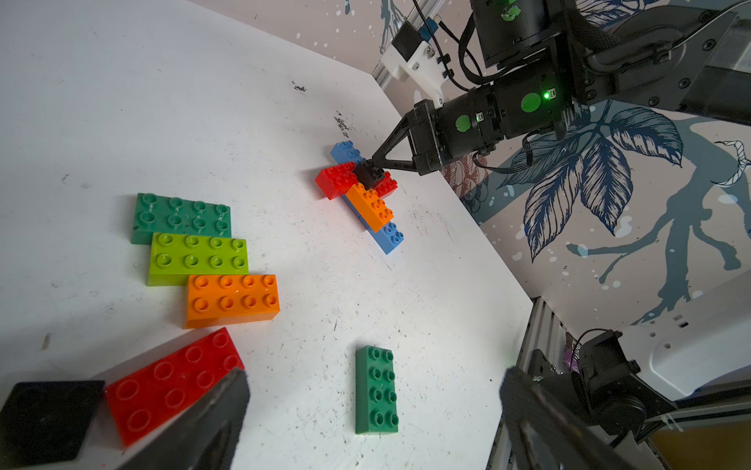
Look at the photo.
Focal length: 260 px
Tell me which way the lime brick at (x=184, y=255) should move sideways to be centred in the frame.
Right.
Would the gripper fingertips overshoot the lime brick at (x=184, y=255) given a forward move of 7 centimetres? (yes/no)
No.
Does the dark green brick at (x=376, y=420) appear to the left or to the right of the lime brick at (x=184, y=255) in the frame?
Right.
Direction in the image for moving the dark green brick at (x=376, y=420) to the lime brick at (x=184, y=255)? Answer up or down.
Up.
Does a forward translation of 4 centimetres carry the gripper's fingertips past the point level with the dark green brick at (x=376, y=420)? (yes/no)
No.
